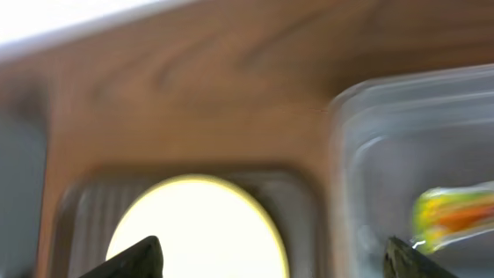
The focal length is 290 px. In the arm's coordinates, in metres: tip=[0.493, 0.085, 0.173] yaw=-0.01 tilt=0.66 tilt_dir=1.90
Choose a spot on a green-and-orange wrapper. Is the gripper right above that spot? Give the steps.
Green-and-orange wrapper: at (483, 207)
Going straight down, the gripper lands at: (316, 230)
Offset right in the image ~ 0.130 m
Offset up in the image ~ 0.020 m
Image right, in the arm's axes = (cos(yaw), sin(yaw)) = (cos(-0.01), sin(-0.01)) = (1.000, -0.010)
Image up, in the arm's axes = (-sin(yaw), cos(yaw)) = (0.010, 1.000)
Move = offset right * image right + offset up * image up = 0.130 * (1.000, -0.010) + 0.020 * (0.010, 1.000) = (0.130, 0.019) m
Goal = tip + move = (0.493, 0.085) + (0.130, 0.019) = (0.623, 0.104) m
Length of the move = sqrt(0.130**2 + 0.019**2) = 0.131 m
Lined up (within 0.02 m)? 0.131 >= 0.02, so no
